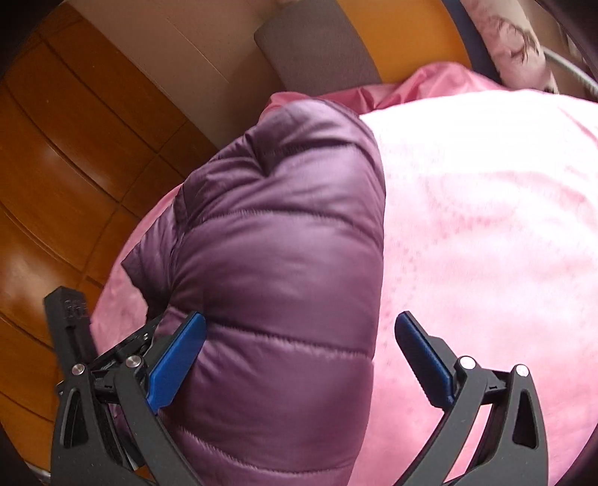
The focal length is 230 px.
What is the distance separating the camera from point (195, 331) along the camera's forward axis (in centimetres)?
9.5

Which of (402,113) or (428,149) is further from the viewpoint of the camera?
(402,113)

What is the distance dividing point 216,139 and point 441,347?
1727 millimetres

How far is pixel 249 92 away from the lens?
1.073 m

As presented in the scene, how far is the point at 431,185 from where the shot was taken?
185 millimetres

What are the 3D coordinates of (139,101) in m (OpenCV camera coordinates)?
(-0.998, -0.931, 0.943)

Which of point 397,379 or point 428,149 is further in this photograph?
point 428,149

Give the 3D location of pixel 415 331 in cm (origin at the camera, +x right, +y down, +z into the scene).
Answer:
(5.0, 3.5, 8.6)

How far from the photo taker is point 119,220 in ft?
3.043

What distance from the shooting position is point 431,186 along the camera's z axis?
18.5cm

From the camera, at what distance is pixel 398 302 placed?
0.151m

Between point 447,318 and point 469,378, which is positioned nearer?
point 469,378

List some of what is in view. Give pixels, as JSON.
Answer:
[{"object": "floor", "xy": [56, 157]}, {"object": "purple puffer jacket", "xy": [277, 239]}]

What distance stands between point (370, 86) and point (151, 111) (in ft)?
4.210

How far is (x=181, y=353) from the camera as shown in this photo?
8.1 centimetres

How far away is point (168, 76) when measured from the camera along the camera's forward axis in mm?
982

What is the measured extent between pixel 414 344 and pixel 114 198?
133.5 cm

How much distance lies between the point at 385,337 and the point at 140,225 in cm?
87.9
